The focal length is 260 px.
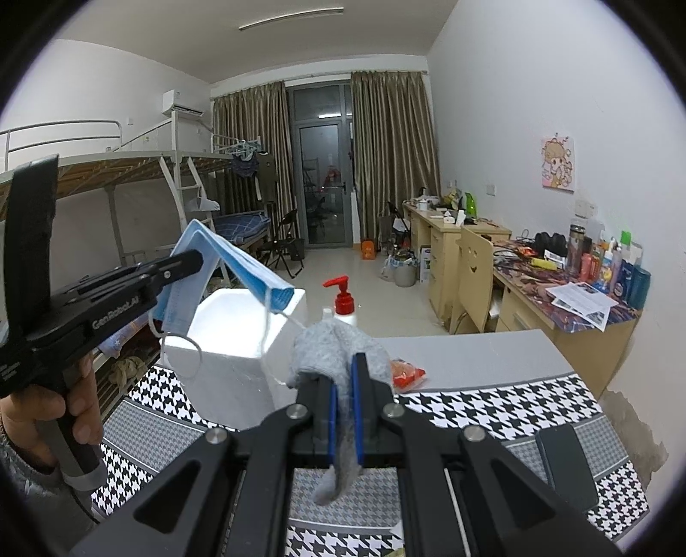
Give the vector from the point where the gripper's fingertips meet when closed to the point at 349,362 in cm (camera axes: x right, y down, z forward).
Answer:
(0.1, -0.6, -1.7)

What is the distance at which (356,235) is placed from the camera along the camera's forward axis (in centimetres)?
392.9

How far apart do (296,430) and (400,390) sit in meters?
0.382

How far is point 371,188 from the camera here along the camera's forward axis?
3501mm

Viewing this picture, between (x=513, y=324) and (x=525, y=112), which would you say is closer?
(x=513, y=324)

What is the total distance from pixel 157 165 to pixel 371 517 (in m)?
2.543

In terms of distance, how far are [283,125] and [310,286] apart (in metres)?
2.462

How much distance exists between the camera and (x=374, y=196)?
3.540 metres

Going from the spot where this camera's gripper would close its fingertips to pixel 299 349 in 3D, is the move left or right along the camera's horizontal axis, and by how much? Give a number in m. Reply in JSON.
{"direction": "left", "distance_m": 0.021}

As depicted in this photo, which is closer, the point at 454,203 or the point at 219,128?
the point at 454,203

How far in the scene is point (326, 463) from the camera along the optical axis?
0.063 meters

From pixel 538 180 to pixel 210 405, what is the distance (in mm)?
1839

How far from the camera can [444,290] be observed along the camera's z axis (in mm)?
1825

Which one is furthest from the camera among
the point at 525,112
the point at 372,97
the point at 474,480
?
the point at 372,97

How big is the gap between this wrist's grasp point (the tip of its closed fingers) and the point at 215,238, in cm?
13.4

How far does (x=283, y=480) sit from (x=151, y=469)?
0.405m

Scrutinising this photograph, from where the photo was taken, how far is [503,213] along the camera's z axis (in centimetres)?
172.2

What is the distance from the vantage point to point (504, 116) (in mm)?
1351

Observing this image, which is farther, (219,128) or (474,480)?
(219,128)

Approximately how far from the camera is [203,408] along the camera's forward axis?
1.115 feet

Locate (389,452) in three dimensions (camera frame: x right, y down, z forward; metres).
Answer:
(0.013, 0.046, 0.064)

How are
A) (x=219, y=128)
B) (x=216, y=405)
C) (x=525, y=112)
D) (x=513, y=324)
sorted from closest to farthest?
(x=216, y=405)
(x=513, y=324)
(x=525, y=112)
(x=219, y=128)

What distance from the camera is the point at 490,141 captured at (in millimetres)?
1677

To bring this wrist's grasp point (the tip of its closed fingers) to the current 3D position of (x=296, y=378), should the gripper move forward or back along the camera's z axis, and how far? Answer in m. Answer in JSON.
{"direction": "back", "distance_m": 0.019}

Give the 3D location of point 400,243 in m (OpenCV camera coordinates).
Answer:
(0.697, -0.590, 3.122)

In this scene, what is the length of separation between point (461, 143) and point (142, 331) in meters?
3.472

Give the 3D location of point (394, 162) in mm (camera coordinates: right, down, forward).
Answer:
(716, -1830, 3343)
